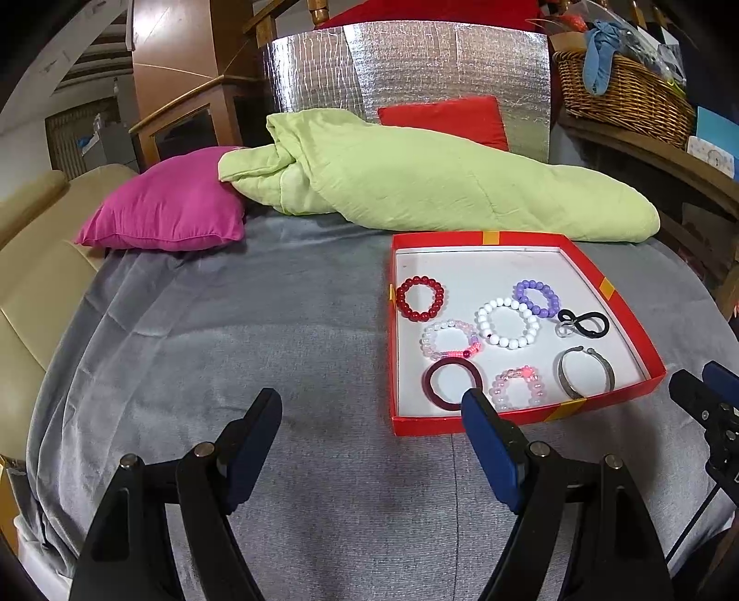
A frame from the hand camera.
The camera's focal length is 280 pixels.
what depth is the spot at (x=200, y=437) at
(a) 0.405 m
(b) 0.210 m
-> (b)
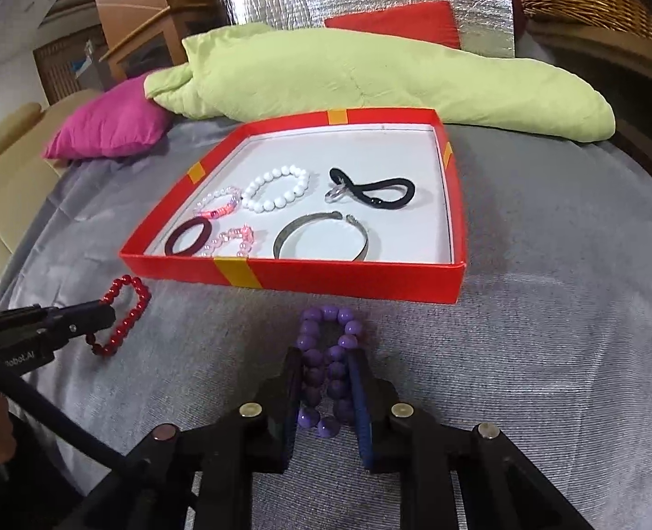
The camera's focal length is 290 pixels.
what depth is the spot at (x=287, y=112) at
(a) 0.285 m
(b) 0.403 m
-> (b)
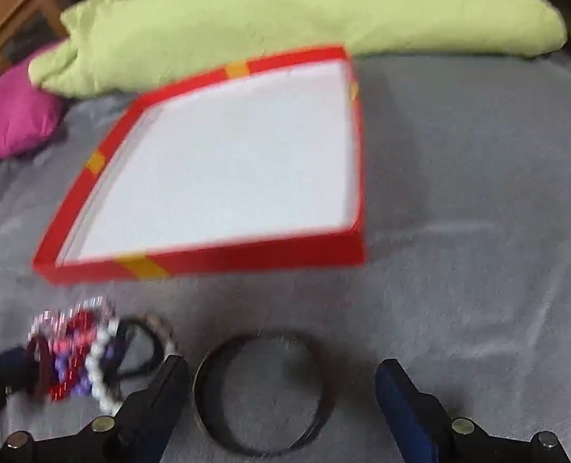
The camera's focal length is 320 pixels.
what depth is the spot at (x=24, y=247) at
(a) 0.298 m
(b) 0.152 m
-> (a)
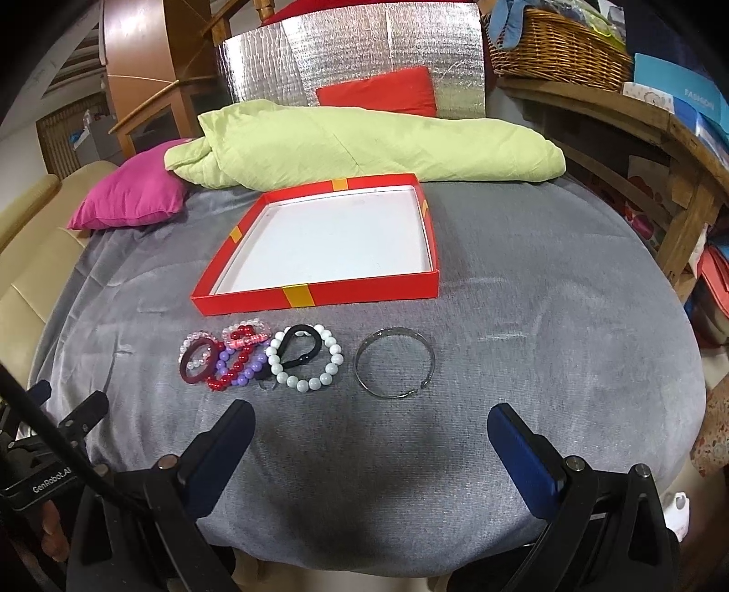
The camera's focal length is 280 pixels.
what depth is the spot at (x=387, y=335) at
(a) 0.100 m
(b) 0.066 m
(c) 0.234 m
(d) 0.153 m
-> (c)
